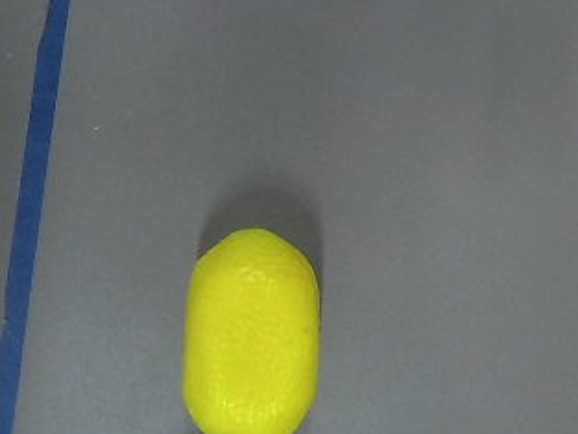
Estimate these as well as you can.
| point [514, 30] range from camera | 35.2 centimeters |
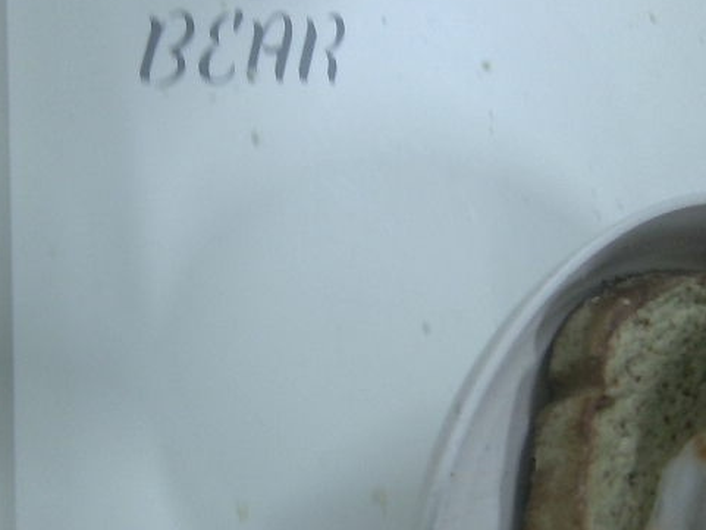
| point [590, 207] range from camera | 28.0 centimeters |
